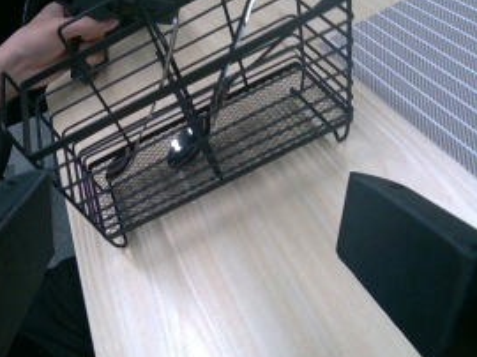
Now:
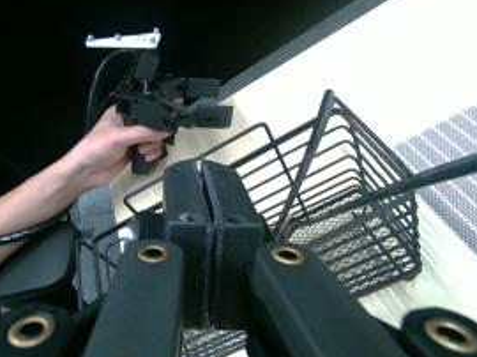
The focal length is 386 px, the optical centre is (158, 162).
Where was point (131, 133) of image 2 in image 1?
[72, 23]
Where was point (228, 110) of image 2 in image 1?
[173, 0]
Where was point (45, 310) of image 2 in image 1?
on the gripper
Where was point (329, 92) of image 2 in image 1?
out of view
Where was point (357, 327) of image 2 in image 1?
on the gripper
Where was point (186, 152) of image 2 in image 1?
[128, 61]
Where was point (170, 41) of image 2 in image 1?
out of view
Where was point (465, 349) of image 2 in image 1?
on the gripper
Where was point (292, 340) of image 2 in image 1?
on the gripper
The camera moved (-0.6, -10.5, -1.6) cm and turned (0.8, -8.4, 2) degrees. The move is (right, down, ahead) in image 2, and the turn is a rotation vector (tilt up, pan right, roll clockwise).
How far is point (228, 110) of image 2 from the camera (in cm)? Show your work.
In image 1: (173, 0)
Lens distortion: small
Without the rotation = (173, 0) rotated by (-0.8, 8.4, -2) degrees = (224, 2)
Parallax in y = 2 - 110 = -108 px
Pixels from centre = 2 - 162 = -160 px
Depth = (focal length * move down - pixels from centre * move ahead) / parallax = (386 * (-10.5) - (-160) * (-1.6)) / (-108) = (-4053 - 256) / (-108) = -4309 / (-108) = 39.9 cm
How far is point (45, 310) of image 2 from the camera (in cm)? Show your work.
In image 1: it moves with the camera, so can't triangulate
Depth ≈ 6.0 cm
